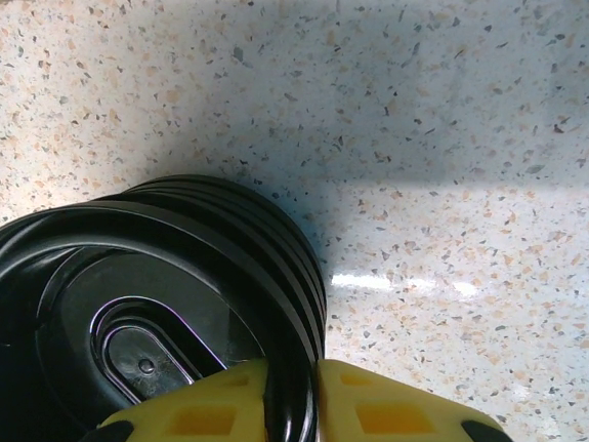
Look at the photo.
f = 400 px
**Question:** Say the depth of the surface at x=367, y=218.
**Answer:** 13.9 cm

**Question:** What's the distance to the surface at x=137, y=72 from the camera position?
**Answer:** 13.4 cm

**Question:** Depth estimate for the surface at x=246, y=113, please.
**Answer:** 13.3 cm

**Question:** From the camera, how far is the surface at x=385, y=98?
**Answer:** 12.4 cm

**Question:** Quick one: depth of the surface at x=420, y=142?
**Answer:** 12.7 cm

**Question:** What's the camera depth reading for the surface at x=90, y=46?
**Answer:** 13.4 cm

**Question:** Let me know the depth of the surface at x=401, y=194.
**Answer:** 13.4 cm

